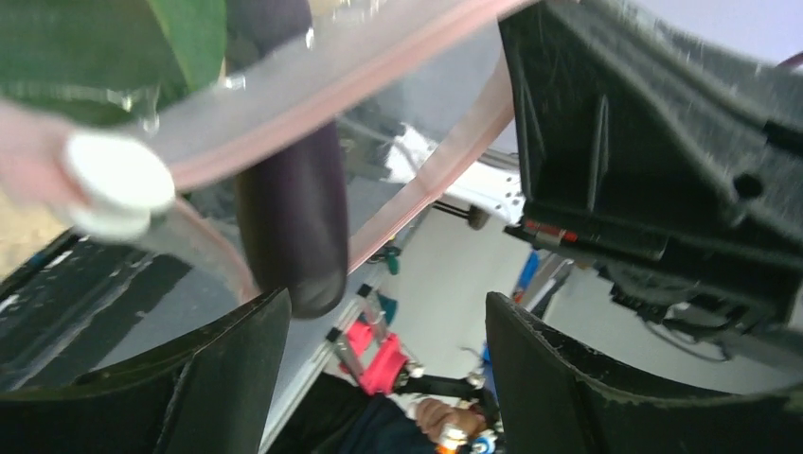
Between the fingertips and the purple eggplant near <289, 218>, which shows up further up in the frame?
the purple eggplant near <289, 218>
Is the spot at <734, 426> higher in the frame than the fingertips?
no
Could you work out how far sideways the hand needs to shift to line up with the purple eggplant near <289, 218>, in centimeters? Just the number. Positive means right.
-3.6
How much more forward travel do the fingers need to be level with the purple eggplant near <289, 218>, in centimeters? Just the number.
2.2
